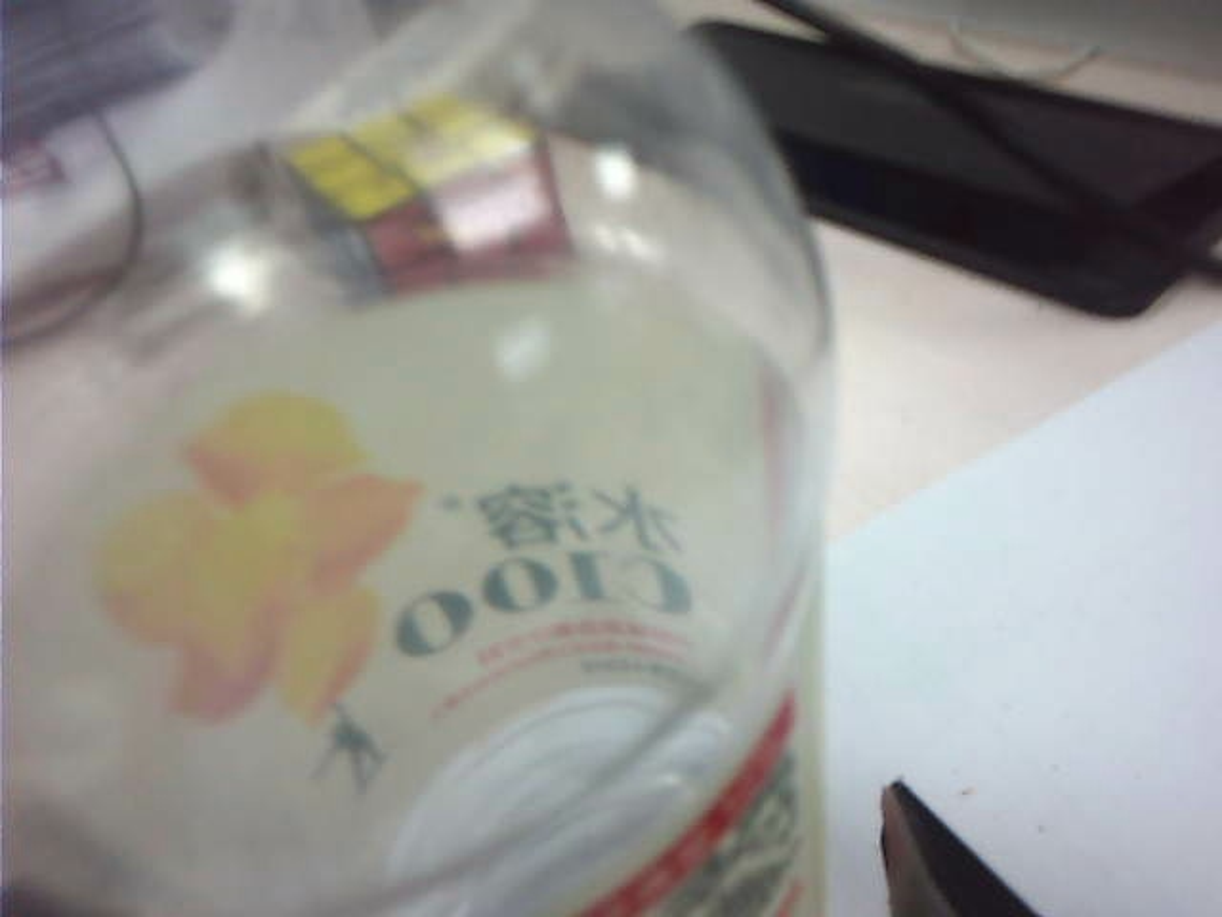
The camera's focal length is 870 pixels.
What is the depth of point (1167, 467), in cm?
19.1
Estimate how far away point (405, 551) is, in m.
0.197
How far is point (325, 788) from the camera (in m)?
0.154
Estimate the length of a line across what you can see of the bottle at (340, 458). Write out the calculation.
True size ≈ 22.0 cm
Opposite edges: (23, 458), (825, 458)
Size in pixels = 825 - 23 = 802 px
